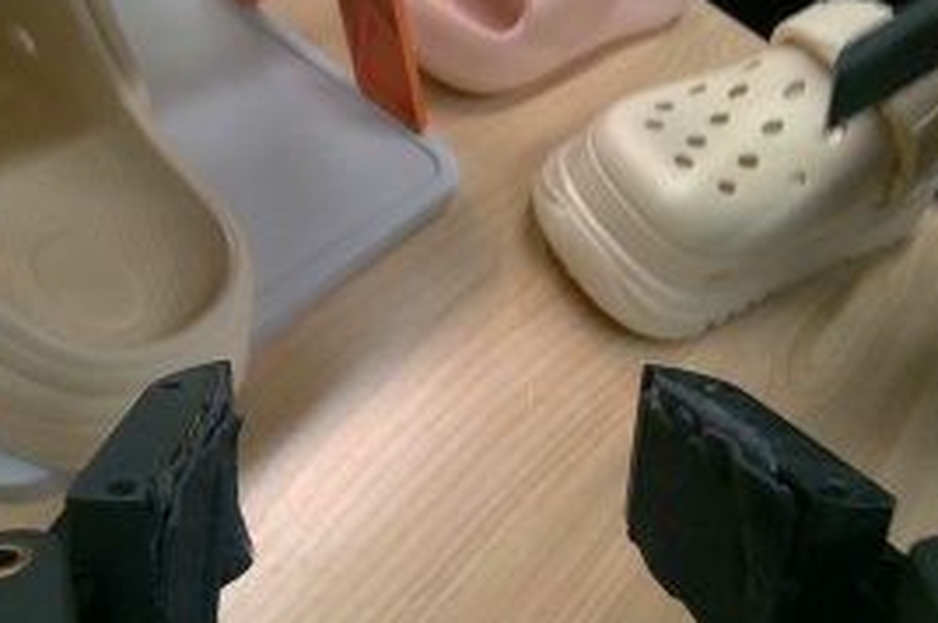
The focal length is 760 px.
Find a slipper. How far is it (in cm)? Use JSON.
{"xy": [708, 201], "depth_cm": 27.9}
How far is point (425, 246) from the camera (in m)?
0.32
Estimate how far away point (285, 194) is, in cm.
30.3
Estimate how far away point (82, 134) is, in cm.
23.8
